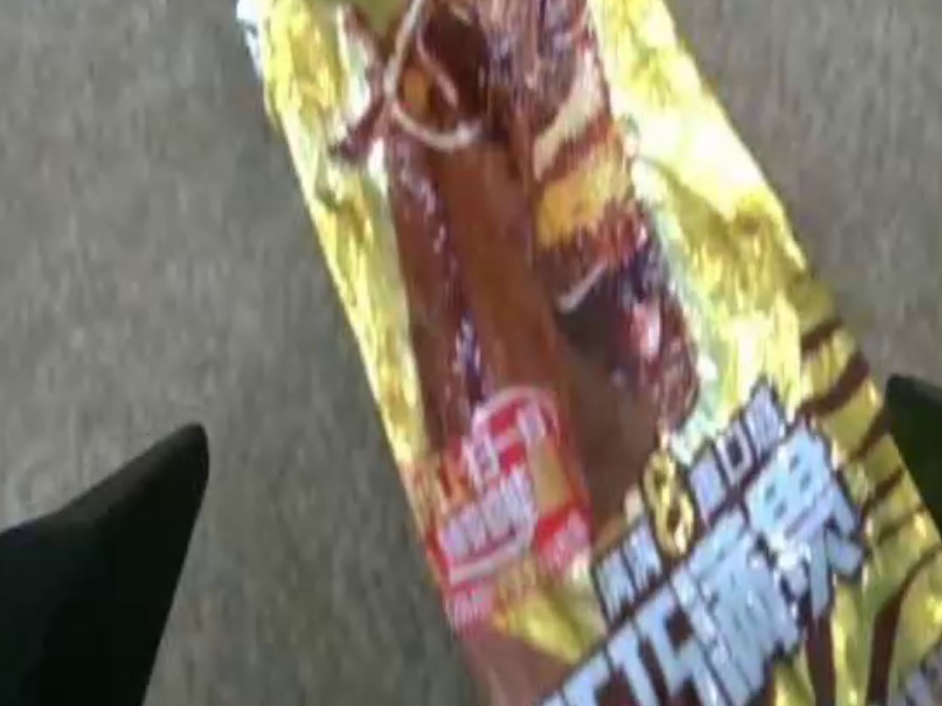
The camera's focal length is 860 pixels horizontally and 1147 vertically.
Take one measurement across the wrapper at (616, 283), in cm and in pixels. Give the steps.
True size: about 6.7 cm
Opposite edges: (370, 378), (787, 218)
Size in pixels = sqrt((787 - 370)^2 + (378 - 218)^2) = 447 px
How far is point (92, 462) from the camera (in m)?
0.135
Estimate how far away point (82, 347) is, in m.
0.142
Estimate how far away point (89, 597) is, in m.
0.089
